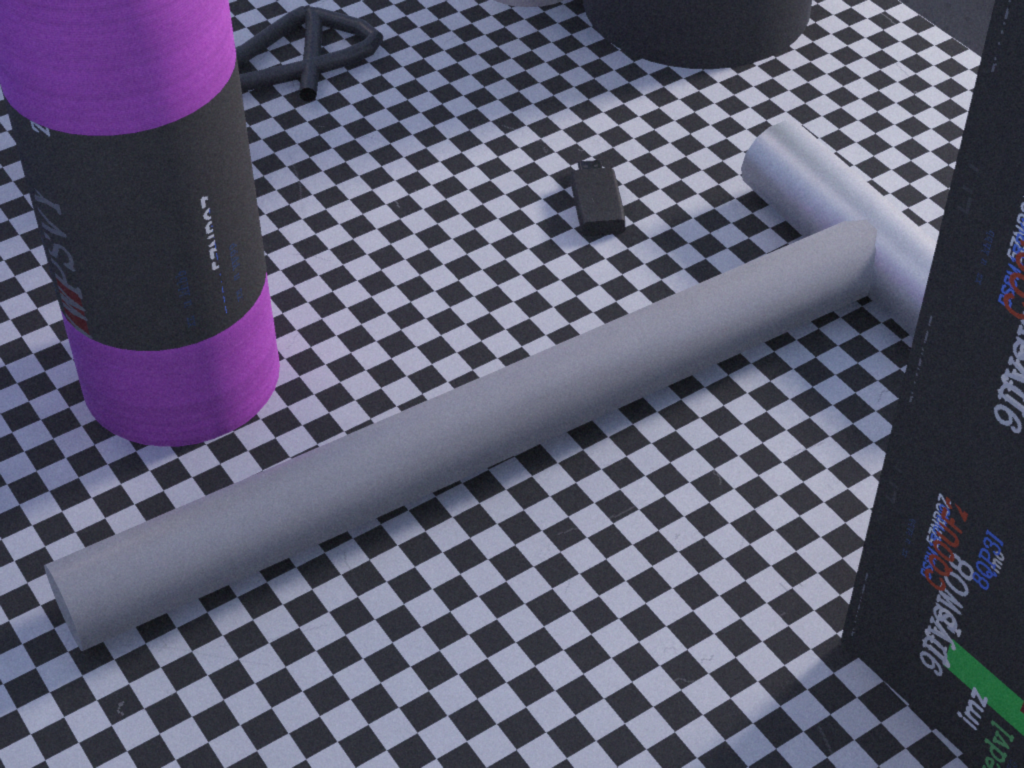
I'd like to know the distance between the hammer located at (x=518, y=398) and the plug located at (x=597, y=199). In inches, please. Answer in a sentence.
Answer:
The distance from the hammer located at (x=518, y=398) to the plug located at (x=597, y=199) is 4.4 inches.
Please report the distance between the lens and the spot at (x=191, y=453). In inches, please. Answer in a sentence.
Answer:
Looking through the camera, the spot at (x=191, y=453) is about 19.6 inches away.
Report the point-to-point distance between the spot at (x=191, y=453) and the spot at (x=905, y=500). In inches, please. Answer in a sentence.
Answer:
A string stretched from the spot at (x=191, y=453) to the spot at (x=905, y=500) would measure 8.3 inches.
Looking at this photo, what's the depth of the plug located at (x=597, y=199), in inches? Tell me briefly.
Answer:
The plug located at (x=597, y=199) sits 22.3 inches from the camera.
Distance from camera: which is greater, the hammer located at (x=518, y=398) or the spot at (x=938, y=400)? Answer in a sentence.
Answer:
Measured from the camera, the farther of the hammer located at (x=518, y=398) and the spot at (x=938, y=400) is the hammer located at (x=518, y=398).
